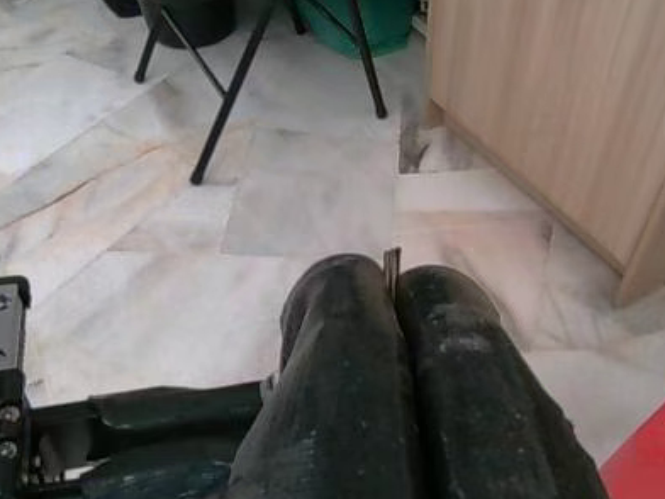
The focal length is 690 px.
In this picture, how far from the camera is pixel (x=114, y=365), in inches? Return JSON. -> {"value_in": 43.9}
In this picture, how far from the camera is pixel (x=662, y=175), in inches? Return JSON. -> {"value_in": 36.6}
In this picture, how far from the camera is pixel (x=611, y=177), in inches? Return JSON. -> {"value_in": 40.1}
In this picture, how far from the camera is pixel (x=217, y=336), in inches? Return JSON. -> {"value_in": 44.6}
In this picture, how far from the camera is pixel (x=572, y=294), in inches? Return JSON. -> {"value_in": 45.1}
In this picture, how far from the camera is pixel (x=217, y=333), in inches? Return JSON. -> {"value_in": 44.7}
